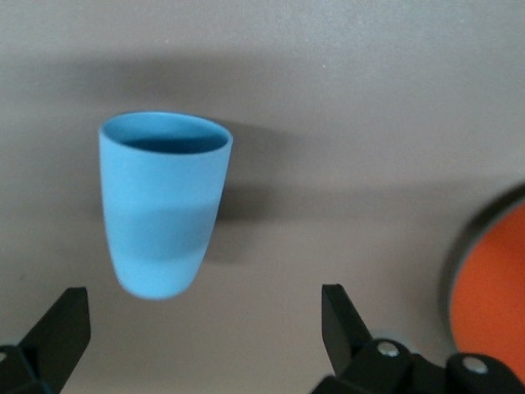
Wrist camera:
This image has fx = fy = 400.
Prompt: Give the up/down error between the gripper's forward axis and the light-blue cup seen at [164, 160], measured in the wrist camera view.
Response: up by 48 mm

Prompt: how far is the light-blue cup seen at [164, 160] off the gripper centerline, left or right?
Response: left by 24 mm

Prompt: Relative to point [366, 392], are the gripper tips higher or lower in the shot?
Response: higher

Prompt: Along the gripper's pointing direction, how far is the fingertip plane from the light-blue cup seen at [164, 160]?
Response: 52 mm

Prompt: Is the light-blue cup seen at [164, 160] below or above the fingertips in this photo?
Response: above

